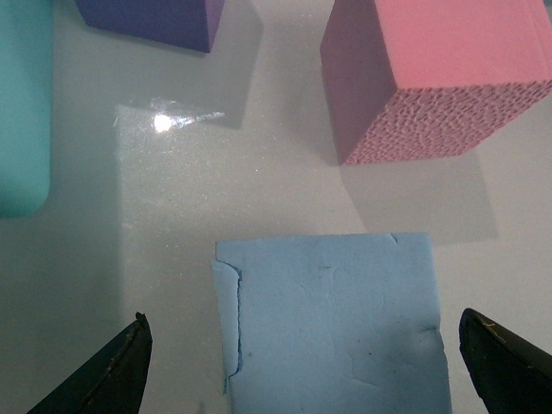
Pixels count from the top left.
Query: Splitting the picture with one vertical line so the purple cube at (177, 23) and the block at (335, 361) land on different sides, which side gets the block at (335, 361): left or right?
Result: Right
Query: Answer true or false: in the wrist camera view, the gripper is to the right of the purple cube at (177, 23).
Result: True
Query: If the camera may only move in a straight line, which of the purple cube at (177, 23) or the block at (335, 361) is the longer trip to bump?
Result: The purple cube
Query: In pixel coordinates with the origin at the top-left and y increasing downward, which has the smaller y value: the block at (335, 361) or the purple cube at (177, 23)?
Result: The purple cube
